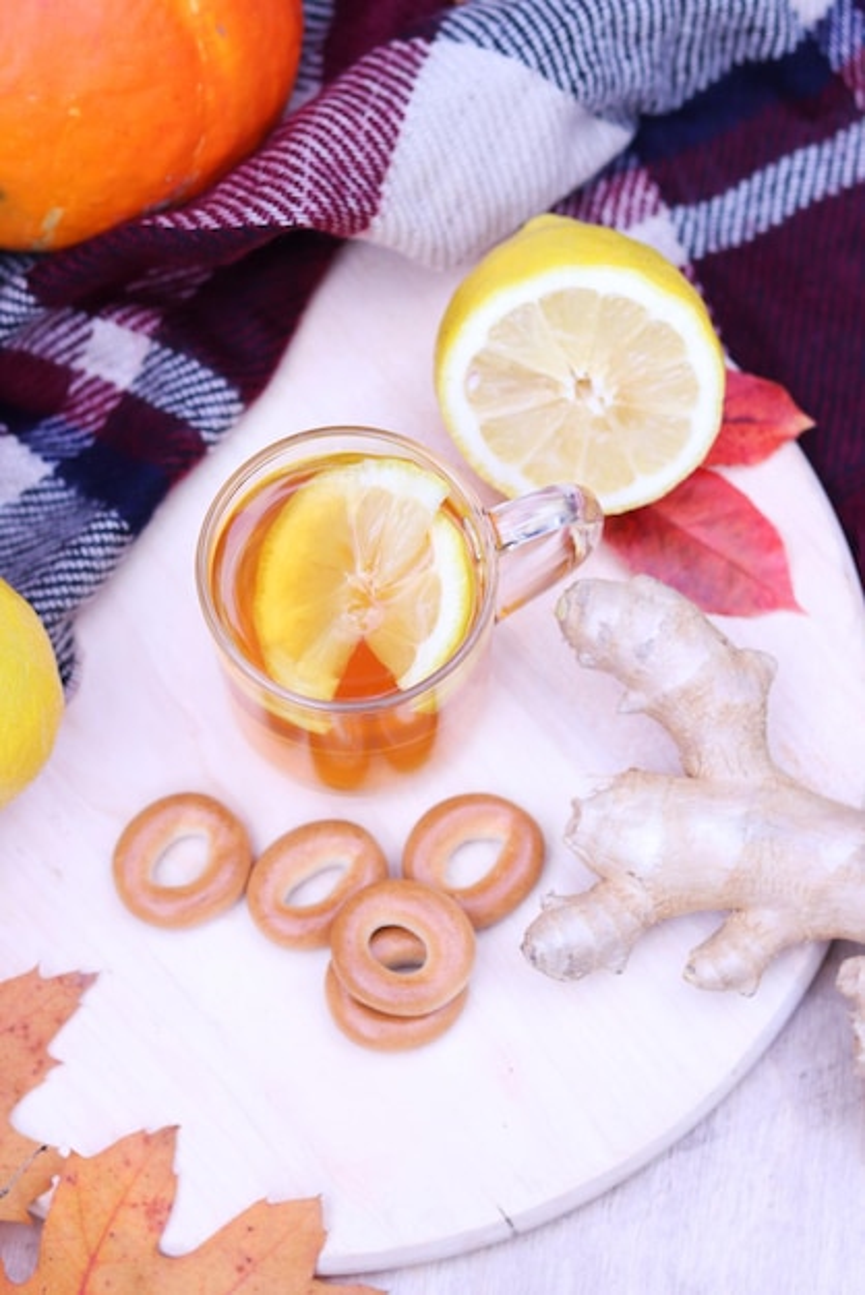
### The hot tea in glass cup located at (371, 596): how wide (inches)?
3.7 in wide.

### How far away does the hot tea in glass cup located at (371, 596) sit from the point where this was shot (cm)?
I'd say 62.5 cm.

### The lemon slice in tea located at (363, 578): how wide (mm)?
Somewhere near 60 mm.

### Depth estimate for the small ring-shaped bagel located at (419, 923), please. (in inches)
Looks like 24.5 in.

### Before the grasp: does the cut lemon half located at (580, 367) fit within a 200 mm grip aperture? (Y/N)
Y.

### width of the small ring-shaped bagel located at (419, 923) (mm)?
33 mm

